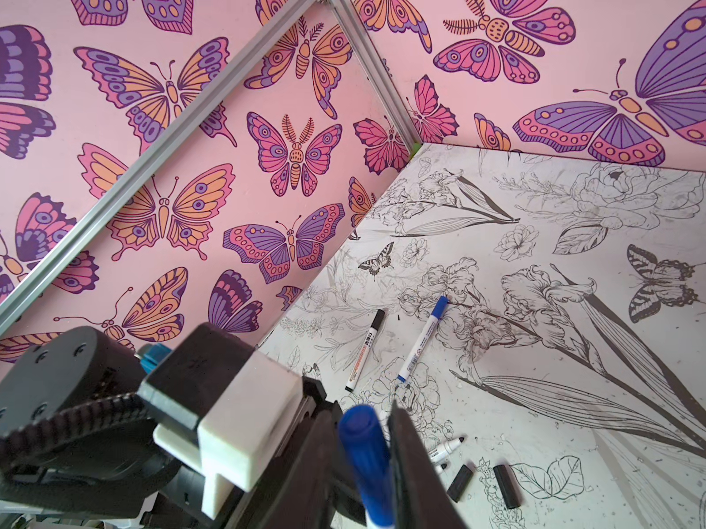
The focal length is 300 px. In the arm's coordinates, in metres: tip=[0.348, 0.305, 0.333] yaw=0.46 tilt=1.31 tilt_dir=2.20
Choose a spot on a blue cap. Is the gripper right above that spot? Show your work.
Blue cap: pixel (360, 430)
Spot straight below the gripper: (540, 527)
Offset right in the image ≈ 0.010 m, ignoring height (the point only appears left of the landing spot because of the viewpoint)
Offset up in the image ≈ -0.006 m, ignoring height (the point only appears above the landing spot because of the viewpoint)
Image right, in the arm's axes = (cos(yaw), sin(yaw)) = (cos(0.46), sin(0.46)) = (0.896, 0.444)
Image up, in the arm's axes = (-sin(yaw), cos(yaw)) = (-0.444, 0.896)
Move = offset right × image right + offset up × image up = 0.010 × (0.896, 0.444) + (-0.006) × (-0.444, 0.896) = (0.012, -0.001) m
Goal = tip + move = (0.348, 0.305) + (0.012, -0.001) = (0.360, 0.304) m
Length of the move = √(0.012² + (-0.001)²) = 0.012 m
Lined up (within 0.02 m)? 0.012 < 0.02, so yes
